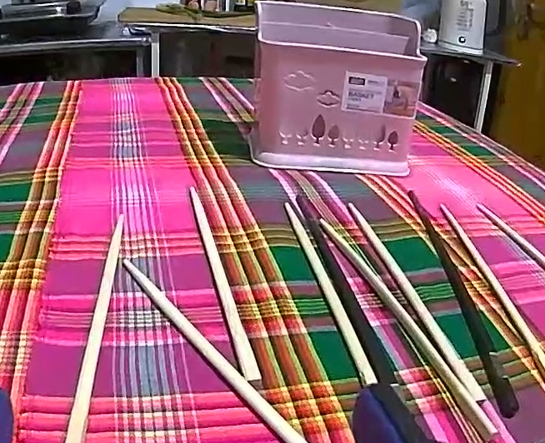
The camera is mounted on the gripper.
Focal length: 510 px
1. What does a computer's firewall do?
Blocks unwanted network traffic
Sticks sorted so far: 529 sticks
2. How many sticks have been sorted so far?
529 sticks
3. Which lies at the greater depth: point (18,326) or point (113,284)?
Point (113,284)
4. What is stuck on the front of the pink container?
A label is on the front of the pink container.
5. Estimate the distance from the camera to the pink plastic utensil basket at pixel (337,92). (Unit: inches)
16.7 in
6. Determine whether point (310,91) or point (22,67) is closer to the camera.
Point (310,91)
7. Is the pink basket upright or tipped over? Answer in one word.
Upright
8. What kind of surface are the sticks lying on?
They are lying on a table covered with a colorful plaid cloth.
